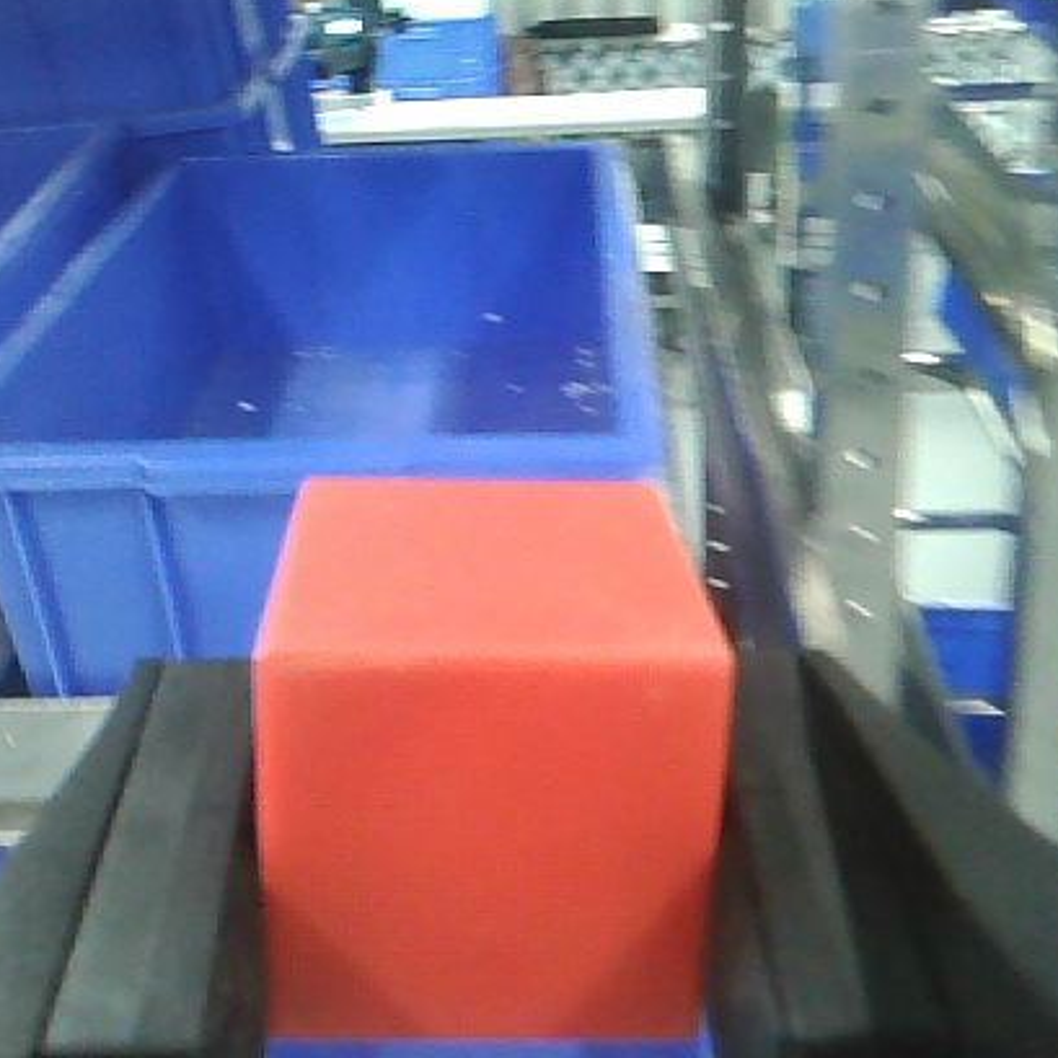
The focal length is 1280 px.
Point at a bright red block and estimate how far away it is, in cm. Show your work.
Location: (495, 663)
Opposite edges: (259, 759), (725, 759)
Span in pixels = 725 - 259 = 466 px
Actual span ≈ 3.2 cm
Depth = focal length · actual span / span in pixels = 1280 · 3.2 / 466 = 8.8 cm
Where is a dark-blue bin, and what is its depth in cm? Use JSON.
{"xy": [278, 322], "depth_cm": 103.4}
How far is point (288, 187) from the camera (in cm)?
90.9
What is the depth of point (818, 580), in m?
0.797
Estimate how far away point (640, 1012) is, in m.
0.100
